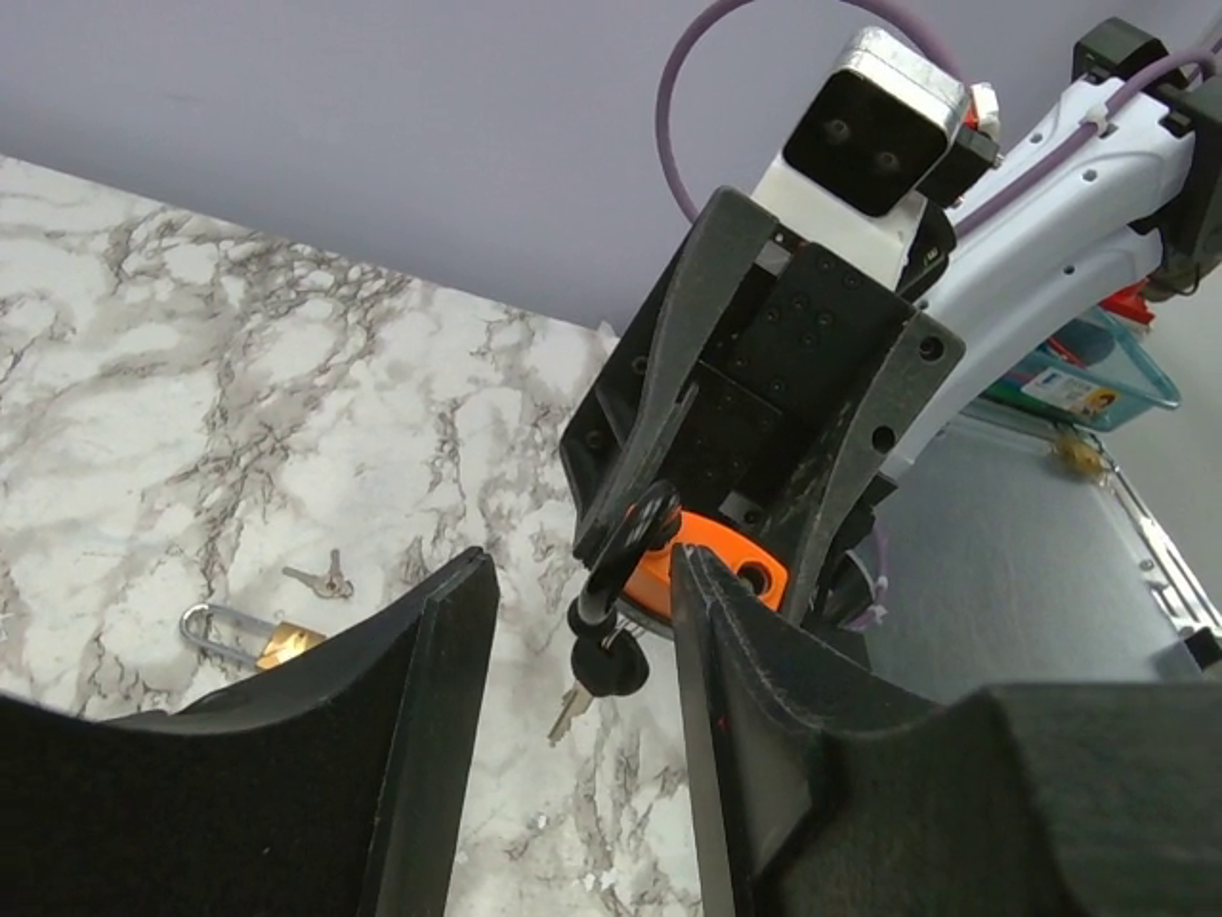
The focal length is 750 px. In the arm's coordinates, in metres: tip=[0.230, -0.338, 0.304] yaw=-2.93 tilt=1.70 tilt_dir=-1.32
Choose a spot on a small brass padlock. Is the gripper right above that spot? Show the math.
Small brass padlock: at (281, 631)
Spot straight below the gripper: below the picture
Offset right in the picture ≈ -0.095 m
Offset up in the picture ≈ 0.143 m
Picture right, in the arm's axes = (cos(yaw), sin(yaw)) = (cos(-2.93), sin(-2.93)) = (-0.978, -0.210)
Picture up, in the arm's axes = (-sin(yaw), cos(yaw)) = (0.210, -0.978)
Move = offset right * picture right + offset up * picture up = -0.095 * (-0.978, -0.210) + 0.143 * (0.210, -0.978) = (0.123, -0.120) m
Target = tip + move = (0.230, -0.338) + (0.123, -0.120) = (0.353, -0.458) m
Length of the move = sqrt(0.123^2 + (-0.120)^2) = 0.172 m
Lined up (within 0.02 m)? 0.172 >= 0.02, so no
